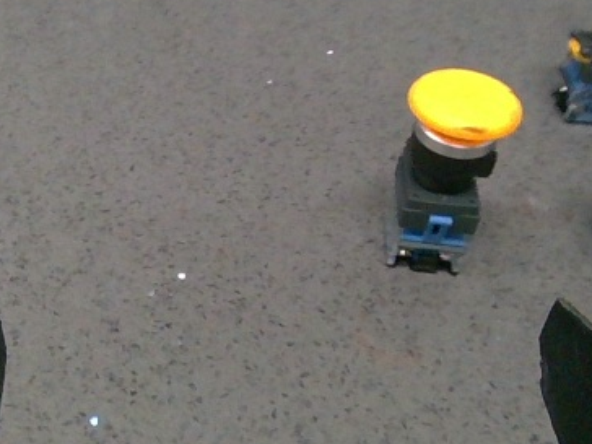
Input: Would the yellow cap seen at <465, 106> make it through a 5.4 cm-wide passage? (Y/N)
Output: Y
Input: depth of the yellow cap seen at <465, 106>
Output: roughly 22.3 cm
